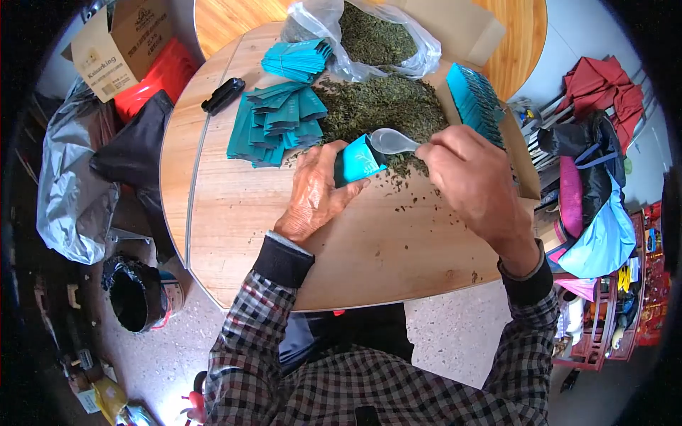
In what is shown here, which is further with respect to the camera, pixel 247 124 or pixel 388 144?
pixel 247 124

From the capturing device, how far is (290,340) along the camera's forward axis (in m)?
0.433

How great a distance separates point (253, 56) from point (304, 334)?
0.721 m

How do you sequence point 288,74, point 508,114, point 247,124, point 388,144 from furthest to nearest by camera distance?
point 508,114
point 288,74
point 247,124
point 388,144

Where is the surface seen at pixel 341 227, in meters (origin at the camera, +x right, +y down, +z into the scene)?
(-0.005, 0.011, 0.383)

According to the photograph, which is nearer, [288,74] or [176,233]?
[176,233]

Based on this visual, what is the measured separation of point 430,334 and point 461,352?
0.337 m

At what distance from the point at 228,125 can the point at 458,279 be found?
0.584 m

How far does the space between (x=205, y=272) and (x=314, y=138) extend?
0.310m

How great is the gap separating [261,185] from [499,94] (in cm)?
115.3

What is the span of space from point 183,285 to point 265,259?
1.033 metres

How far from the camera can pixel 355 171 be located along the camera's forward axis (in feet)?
1.022

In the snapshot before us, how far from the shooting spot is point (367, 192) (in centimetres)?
40.1

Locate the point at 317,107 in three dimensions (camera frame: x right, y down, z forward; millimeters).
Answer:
(-51, -216, 372)

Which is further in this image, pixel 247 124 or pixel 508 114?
pixel 508 114

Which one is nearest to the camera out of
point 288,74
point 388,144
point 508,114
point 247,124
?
point 388,144

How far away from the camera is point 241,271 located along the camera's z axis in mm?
335

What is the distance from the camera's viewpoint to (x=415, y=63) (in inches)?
17.73

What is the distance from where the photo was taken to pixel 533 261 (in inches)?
7.20

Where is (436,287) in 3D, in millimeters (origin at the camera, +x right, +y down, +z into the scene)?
(185, 132, 397)

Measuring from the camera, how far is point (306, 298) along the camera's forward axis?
0.352 m

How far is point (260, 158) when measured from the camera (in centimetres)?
34.5

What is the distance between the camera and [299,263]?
310 mm
